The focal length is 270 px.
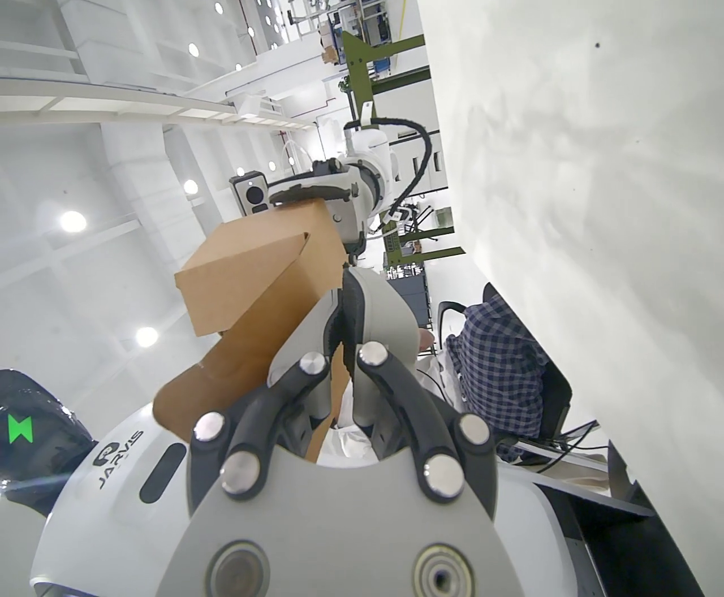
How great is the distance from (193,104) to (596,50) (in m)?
5.96

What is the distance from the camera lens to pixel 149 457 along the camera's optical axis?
300 mm

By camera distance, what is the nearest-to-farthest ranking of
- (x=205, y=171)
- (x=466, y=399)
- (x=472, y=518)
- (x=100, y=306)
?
(x=472, y=518)
(x=466, y=399)
(x=100, y=306)
(x=205, y=171)

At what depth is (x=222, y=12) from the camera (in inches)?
208.19

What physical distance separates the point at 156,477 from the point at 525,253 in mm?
486

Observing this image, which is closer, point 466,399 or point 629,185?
point 629,185

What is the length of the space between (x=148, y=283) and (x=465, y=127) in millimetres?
5221

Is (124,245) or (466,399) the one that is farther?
(124,245)

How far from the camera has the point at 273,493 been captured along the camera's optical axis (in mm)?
53

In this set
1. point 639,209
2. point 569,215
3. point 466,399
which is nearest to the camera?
point 639,209

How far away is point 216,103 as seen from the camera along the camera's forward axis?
196.91 inches

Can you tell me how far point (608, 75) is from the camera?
122 mm

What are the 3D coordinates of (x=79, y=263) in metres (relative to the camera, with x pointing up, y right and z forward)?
(0.301, -3.766, 3.468)

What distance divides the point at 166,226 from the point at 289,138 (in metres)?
4.35

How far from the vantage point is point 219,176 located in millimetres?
5304

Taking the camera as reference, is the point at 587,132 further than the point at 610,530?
No

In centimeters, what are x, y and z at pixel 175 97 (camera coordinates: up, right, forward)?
(303.1, -288.9, 412.3)

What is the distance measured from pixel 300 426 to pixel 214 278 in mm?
88

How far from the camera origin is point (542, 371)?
56.3 cm

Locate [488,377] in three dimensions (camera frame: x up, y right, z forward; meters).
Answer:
(-0.202, 0.295, 0.577)

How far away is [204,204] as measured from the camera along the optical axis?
5096 millimetres

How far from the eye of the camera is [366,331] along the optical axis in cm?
9.5

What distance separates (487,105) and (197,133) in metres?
6.22
